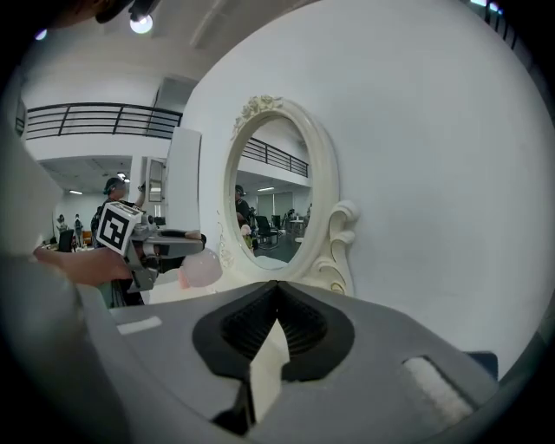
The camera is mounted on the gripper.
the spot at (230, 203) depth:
37.0 cm
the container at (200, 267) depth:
22.4 cm
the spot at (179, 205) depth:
52.7 cm
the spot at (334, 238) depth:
20.5 cm
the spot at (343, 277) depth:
20.0 cm
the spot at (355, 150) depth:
17.4 cm
